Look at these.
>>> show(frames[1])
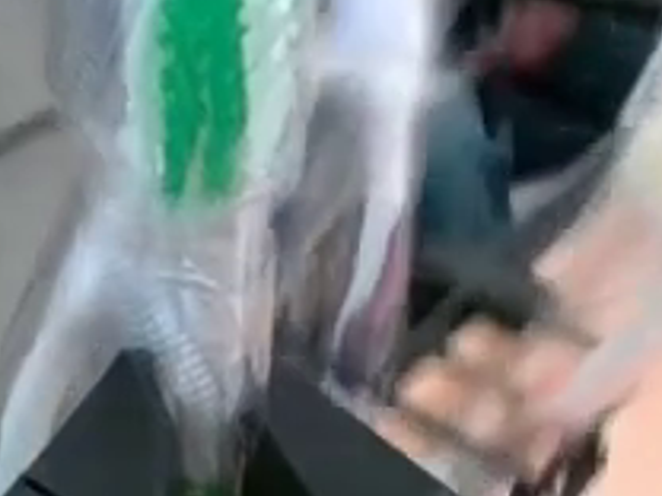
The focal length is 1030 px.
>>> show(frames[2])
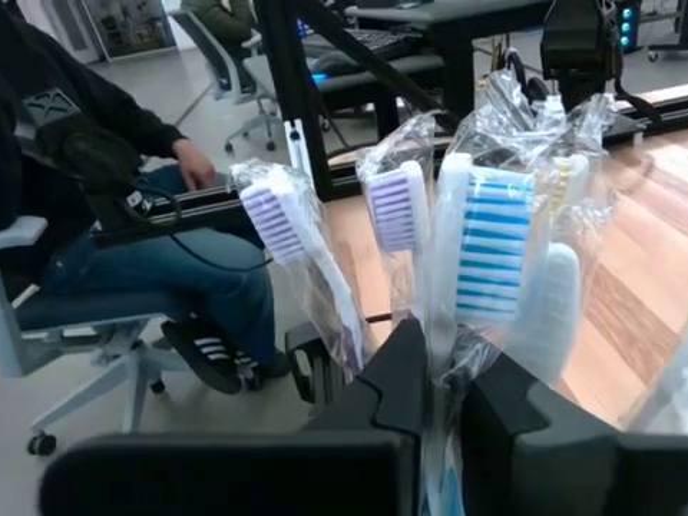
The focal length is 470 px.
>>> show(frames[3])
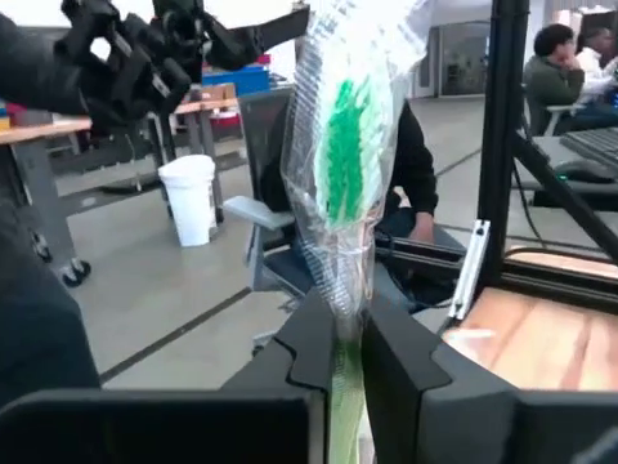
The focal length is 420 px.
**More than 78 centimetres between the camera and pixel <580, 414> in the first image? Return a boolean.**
false

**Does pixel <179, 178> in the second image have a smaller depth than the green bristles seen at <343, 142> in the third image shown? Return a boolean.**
false

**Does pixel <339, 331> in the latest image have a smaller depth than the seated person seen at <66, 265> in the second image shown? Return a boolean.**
true

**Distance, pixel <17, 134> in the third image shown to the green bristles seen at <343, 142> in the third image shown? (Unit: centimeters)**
266.5

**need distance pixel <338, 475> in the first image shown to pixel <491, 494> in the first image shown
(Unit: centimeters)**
24.5

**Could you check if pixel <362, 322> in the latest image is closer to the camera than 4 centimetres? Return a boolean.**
false

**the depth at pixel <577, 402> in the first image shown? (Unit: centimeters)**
34.9

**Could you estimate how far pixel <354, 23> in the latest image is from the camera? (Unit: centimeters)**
8.5

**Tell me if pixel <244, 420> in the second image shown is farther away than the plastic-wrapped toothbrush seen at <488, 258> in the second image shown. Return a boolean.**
true

